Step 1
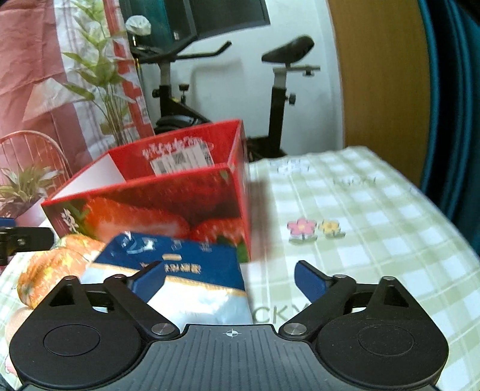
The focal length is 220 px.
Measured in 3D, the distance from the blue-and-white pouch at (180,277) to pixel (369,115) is 26 in.
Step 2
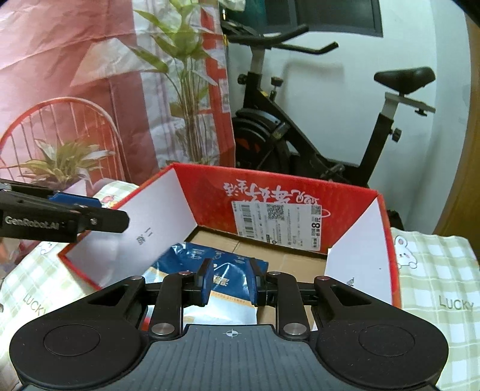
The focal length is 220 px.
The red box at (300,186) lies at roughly 11 in from the camera.
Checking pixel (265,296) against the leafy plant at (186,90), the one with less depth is pixel (265,296).
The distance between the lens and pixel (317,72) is 36 in.
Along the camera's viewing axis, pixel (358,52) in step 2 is 29 in out.
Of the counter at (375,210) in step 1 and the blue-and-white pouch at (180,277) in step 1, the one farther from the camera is the counter.
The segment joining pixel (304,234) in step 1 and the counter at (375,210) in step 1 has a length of 5 in.
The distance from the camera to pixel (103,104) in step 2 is 20 in.
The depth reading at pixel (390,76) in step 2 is 20 in.
